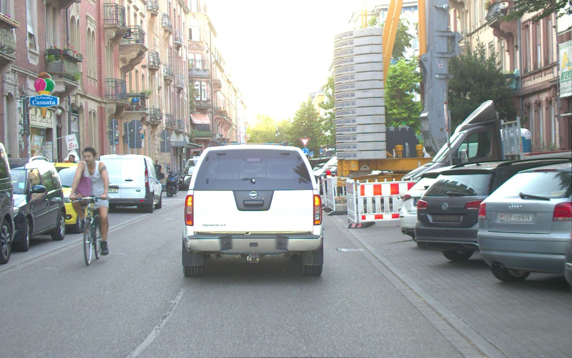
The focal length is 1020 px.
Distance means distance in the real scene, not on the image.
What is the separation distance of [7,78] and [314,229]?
19590 mm

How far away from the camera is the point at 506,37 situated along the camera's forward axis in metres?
54.1

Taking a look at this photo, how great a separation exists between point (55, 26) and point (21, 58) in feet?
26.6

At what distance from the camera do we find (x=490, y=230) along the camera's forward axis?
11.9 metres

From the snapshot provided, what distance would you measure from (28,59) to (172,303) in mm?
23066

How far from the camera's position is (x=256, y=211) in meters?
12.5

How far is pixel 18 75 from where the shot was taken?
31.1m

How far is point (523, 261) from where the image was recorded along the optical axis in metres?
11.4

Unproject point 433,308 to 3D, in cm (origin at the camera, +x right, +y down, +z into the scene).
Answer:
(157, 139, 1078)

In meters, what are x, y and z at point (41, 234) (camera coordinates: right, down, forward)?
(-4.27, 1.03, 17.99)

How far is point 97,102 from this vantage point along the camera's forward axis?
44.1m

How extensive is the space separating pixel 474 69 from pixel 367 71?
1693 centimetres

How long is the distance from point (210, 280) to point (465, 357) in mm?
5878

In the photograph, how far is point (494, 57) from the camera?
161ft

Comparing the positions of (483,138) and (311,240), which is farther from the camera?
(483,138)

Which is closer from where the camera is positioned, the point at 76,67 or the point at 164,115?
the point at 76,67

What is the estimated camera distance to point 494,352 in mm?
8072

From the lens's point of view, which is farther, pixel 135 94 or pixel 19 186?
pixel 135 94

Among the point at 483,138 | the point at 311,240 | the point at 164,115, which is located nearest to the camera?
the point at 311,240

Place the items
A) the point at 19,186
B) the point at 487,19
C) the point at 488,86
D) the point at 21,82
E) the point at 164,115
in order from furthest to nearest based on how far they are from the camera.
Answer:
1. the point at 164,115
2. the point at 487,19
3. the point at 488,86
4. the point at 21,82
5. the point at 19,186

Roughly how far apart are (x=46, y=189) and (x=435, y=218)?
7.31 meters

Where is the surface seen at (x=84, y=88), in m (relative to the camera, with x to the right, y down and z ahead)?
(-7.52, -3.25, 38.46)

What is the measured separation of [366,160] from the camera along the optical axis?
107 feet
